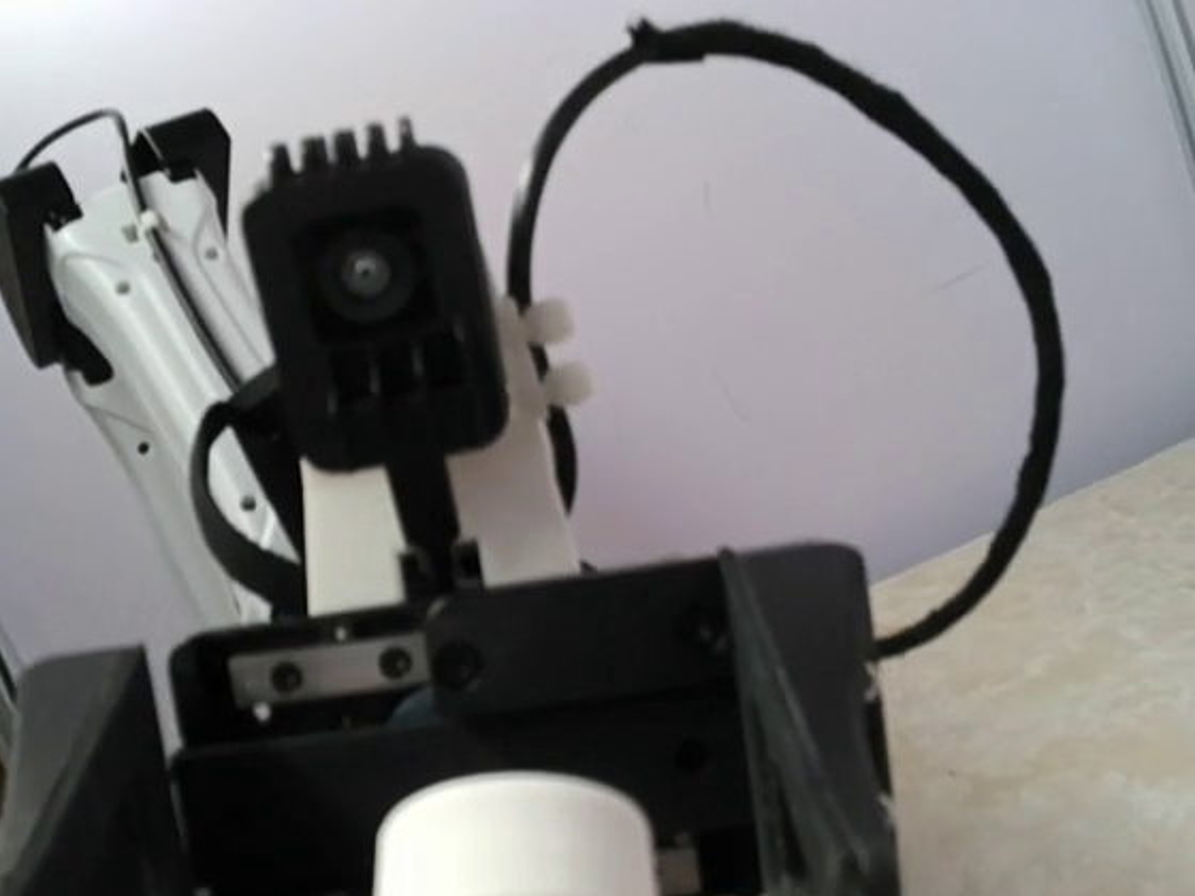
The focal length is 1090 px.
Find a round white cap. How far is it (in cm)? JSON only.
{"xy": [481, 848], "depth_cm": 8.8}
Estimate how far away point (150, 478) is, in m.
0.456
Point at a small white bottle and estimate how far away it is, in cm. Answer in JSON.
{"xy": [515, 880], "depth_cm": 8.5}
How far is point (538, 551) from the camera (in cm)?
22.0
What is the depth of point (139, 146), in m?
0.392
